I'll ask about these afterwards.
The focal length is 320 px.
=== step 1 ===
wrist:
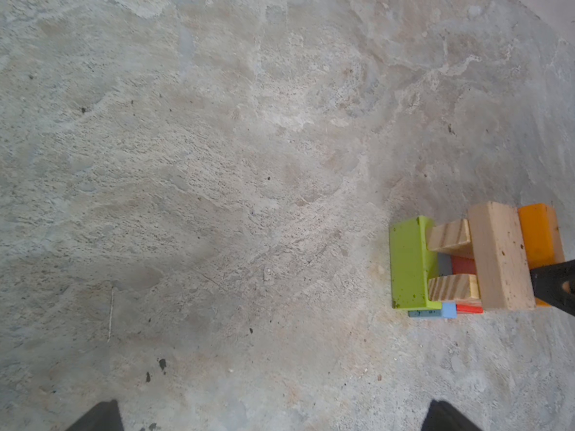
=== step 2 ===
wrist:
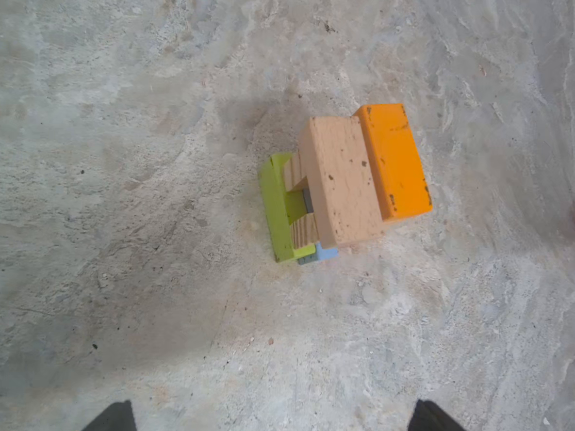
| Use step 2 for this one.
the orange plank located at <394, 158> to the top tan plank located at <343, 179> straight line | 3.6cm |
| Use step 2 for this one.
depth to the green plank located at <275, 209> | 20.6cm |
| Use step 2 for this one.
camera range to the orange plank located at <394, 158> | 17.1cm |
